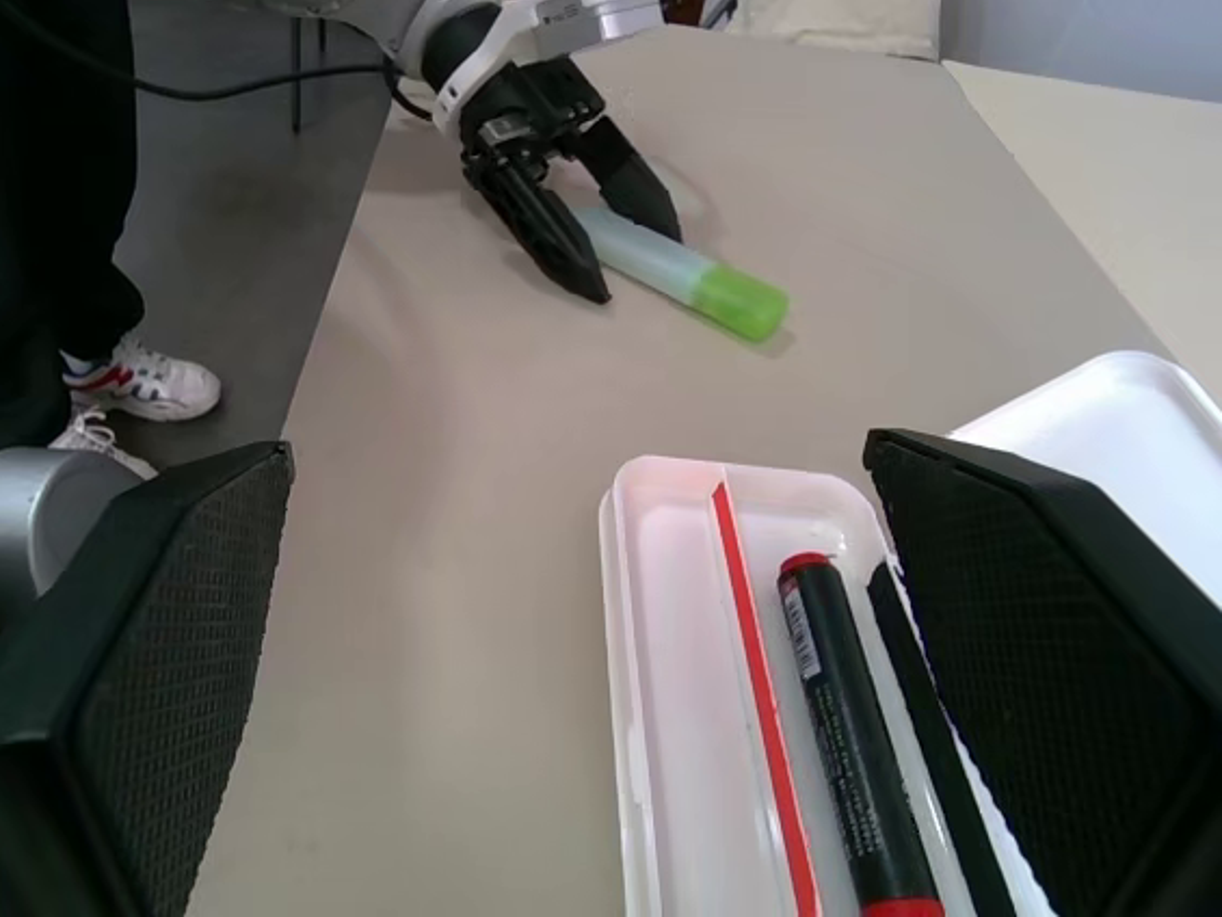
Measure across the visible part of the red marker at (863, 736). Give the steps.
Actual size ≈ 1.8 cm
Edges: (820, 750), (888, 729)
Size in pixels = sqrt((888 - 820)^2 + (750 - 729)^2) = 71 px
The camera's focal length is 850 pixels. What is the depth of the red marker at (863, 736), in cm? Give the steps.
Depth = focal length * actual size / size in pixels = 850 * 1.8 / 71 = 21.5 cm
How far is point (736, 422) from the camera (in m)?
0.326
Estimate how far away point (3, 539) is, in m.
0.352
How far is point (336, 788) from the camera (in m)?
0.213
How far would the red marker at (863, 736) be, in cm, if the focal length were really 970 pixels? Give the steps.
Depth = focal length * actual size / size in pixels = 970 * 1.8 / 71 = 24.6 cm
